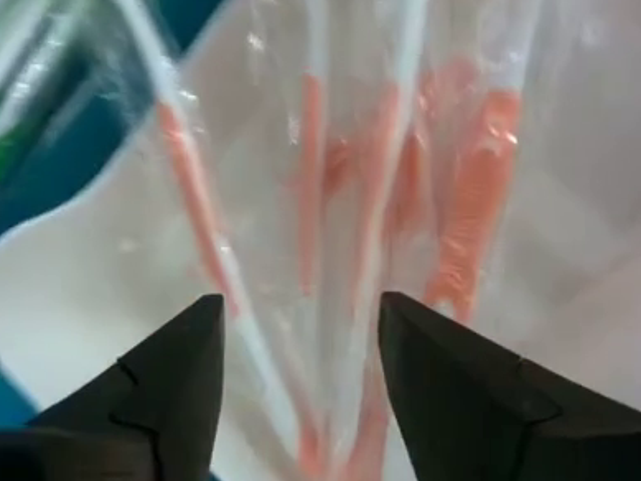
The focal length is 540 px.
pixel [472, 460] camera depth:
7 cm
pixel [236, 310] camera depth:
16 cm
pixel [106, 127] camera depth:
20 cm
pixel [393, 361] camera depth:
10 cm
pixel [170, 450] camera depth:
6 cm
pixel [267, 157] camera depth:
17 cm
